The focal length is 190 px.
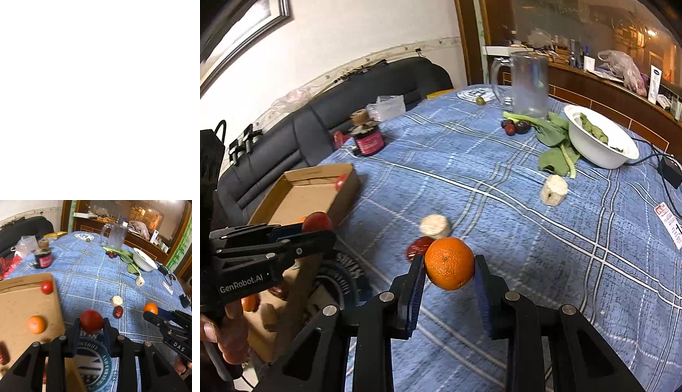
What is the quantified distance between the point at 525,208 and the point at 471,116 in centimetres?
26.8

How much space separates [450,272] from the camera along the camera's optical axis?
0.100m

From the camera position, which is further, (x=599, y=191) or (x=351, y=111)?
(x=351, y=111)

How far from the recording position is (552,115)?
32.8 centimetres

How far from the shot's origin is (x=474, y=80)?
1.292m

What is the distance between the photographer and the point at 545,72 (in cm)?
27.0

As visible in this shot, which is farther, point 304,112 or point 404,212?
point 304,112

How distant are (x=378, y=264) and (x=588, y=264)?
22.0cm

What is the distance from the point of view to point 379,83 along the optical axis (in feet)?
3.270

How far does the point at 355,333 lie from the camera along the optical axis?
0.058 metres

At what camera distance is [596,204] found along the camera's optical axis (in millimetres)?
187

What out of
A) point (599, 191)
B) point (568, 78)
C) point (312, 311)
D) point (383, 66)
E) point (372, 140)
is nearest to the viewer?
point (312, 311)

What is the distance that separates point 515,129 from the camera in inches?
12.67

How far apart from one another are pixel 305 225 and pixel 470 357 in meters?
0.180

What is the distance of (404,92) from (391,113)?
0.453 meters

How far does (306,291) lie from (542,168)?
344 mm

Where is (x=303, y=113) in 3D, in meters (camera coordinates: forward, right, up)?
(0.840, -0.801, 0.493)

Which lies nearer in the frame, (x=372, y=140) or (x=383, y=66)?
(x=372, y=140)

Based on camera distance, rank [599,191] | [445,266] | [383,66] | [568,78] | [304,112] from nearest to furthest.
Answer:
[445,266] < [599,191] < [568,78] < [304,112] < [383,66]

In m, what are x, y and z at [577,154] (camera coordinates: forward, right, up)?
(0.254, 0.219, 0.071)

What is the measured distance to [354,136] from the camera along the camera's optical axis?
1.092 feet

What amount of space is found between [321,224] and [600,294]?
266mm

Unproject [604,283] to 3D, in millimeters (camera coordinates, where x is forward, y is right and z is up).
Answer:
(123, 161, -82)
